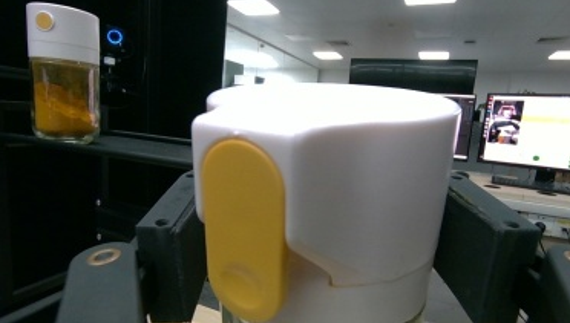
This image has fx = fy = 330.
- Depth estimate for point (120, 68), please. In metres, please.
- 1.417 metres
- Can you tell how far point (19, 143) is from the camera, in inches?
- 13.2 inches
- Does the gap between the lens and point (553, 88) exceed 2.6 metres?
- yes
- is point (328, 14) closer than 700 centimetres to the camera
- yes
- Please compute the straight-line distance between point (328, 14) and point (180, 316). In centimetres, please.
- 379.8 centimetres
